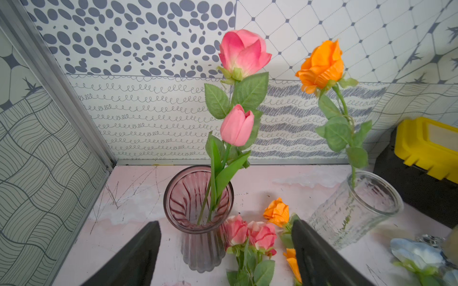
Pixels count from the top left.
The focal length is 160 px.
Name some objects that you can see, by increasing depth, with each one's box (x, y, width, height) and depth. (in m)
1. pink tulip: [220, 104, 34, 43], 0.188 m
2. pink tulip: [219, 30, 53, 50], 0.204 m
3. orange rose: [296, 40, 48, 54], 0.220 m
4. clear glass vase: [164, 165, 70, 108], 0.266 m
5. clear glass vase: [307, 171, 97, 79], 0.275 m
6. pink rose: [248, 221, 29, 34], 0.346 m
7. pink rose: [225, 215, 23, 31], 0.351 m
8. orange rose: [263, 198, 26, 29], 0.385 m

